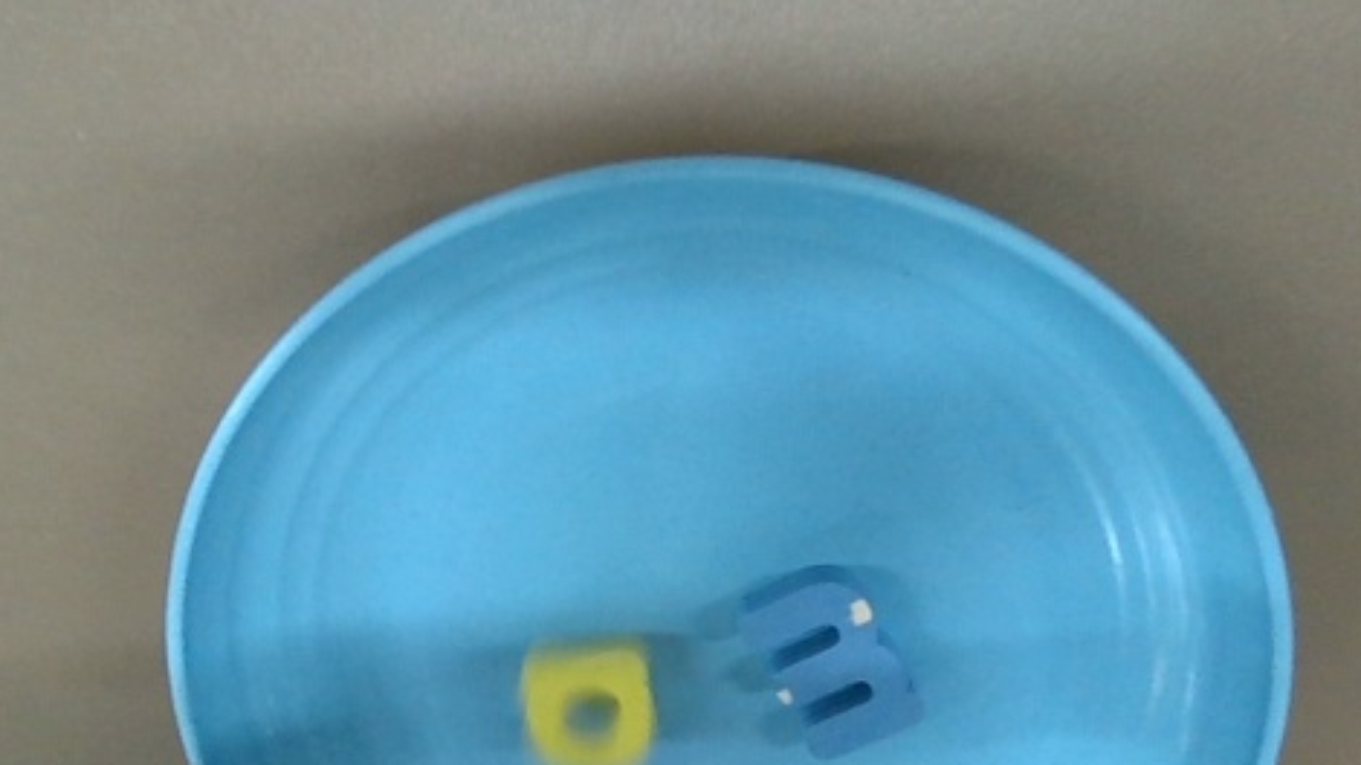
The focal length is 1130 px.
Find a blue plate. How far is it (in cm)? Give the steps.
Pixel: (557, 392)
Opposite edges: (181, 725), (1272, 526)
Span in the image = sqrt((1272 - 181)**2 + (725 - 526)**2) = 1109 px
True span ~ 19.1 cm
Distance = focal length * true span / span in the image = 1130 * 19.1 / 1109 = 19.5 cm
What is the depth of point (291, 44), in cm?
18.3
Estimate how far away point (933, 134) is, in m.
0.182
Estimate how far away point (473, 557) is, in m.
0.213
